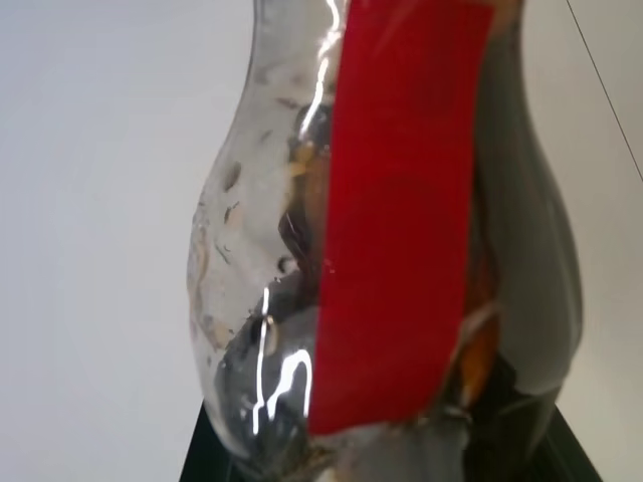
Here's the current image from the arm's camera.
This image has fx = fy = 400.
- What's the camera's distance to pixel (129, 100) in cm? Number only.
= 32.4
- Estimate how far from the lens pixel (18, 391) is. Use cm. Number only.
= 32.0
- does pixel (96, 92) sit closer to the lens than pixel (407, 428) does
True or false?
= false
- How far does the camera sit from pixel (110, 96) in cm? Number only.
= 32.5
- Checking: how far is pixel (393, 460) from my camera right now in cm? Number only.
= 5.5
